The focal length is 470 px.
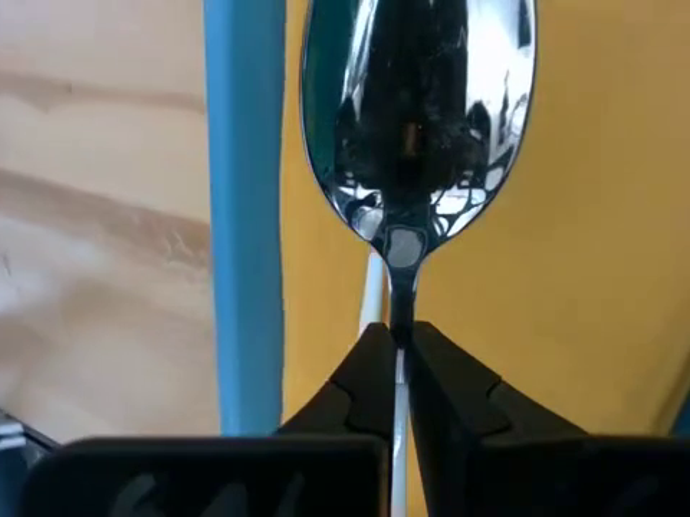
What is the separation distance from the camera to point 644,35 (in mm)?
90

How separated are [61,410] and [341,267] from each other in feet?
0.792

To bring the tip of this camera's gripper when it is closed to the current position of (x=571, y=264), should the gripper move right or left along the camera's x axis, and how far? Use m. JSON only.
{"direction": "right", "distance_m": 0.043}

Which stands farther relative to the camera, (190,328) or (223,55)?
(190,328)

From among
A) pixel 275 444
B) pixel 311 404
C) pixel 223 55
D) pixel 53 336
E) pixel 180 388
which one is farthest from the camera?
pixel 53 336

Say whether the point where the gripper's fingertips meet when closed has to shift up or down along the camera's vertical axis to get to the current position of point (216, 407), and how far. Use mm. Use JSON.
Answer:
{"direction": "down", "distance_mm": 48}

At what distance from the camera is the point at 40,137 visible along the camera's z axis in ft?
0.682

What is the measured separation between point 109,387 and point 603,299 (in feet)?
0.793

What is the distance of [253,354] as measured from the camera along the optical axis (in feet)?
0.556

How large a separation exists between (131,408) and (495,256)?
214mm

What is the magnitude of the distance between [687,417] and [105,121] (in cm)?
21.7

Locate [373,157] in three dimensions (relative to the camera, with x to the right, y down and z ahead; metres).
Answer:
(0.005, -0.019, 0.088)

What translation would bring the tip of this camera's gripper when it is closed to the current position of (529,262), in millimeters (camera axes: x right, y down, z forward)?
(35, -18, 7)

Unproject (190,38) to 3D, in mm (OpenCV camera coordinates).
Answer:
(-51, -73, 154)

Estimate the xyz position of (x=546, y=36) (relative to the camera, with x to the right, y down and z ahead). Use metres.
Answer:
(0.043, -0.047, 0.098)

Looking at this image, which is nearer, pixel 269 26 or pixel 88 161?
pixel 269 26

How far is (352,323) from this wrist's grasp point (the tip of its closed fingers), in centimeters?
4.0

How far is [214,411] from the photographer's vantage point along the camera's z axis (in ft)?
0.696

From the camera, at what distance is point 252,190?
14.6 centimetres

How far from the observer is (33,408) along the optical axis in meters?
0.302

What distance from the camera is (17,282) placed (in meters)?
0.257

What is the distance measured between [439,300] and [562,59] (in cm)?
6.7

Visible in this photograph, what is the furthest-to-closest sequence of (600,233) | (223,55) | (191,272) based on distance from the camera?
(191,272) > (223,55) > (600,233)

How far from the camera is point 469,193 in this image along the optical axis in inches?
3.47

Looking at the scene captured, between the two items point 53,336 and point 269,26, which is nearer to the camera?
point 269,26

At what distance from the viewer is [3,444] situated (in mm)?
319
